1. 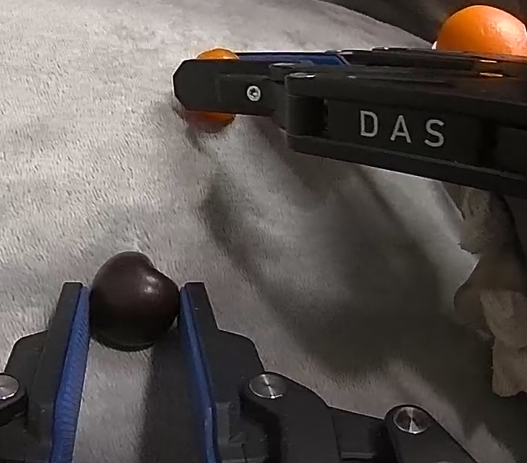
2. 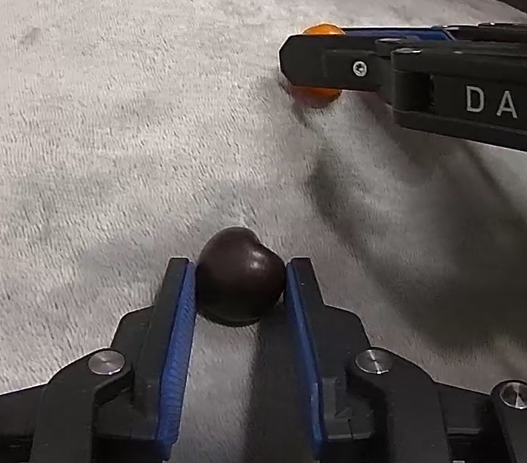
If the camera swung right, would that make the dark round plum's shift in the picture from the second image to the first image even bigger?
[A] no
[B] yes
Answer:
B
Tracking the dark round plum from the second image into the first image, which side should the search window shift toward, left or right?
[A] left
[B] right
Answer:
A
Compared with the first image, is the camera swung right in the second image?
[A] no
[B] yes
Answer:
A
